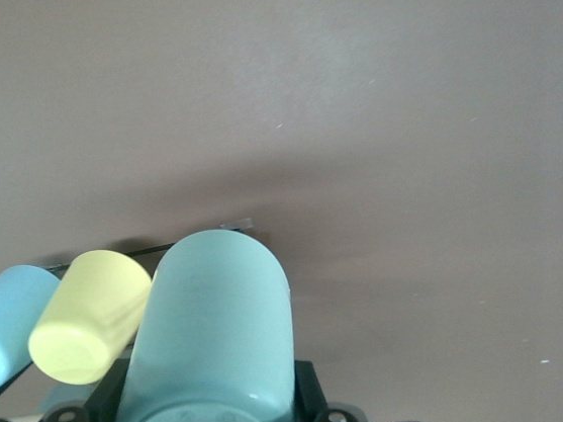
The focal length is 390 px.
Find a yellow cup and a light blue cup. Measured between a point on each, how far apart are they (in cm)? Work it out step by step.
Yellow cup: pixel (92, 315), depth ≈ 26.6 cm
Light blue cup: pixel (206, 407), depth ≈ 10.9 cm
Gap in the image plane ≈ 9.2 cm
Depth gap = 26.6 - 10.9 = 15.7 cm
Distance = √(gap in the image plane² + depth gap²) = √(9.2² + 15.7²) = 18.2 cm
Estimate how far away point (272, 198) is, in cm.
38.3
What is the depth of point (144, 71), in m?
0.357
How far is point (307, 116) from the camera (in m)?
0.359
